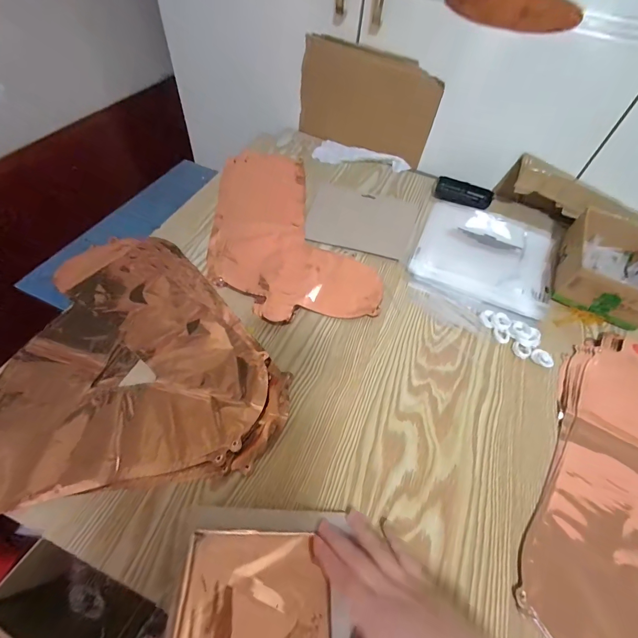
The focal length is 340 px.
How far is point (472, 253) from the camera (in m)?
0.580
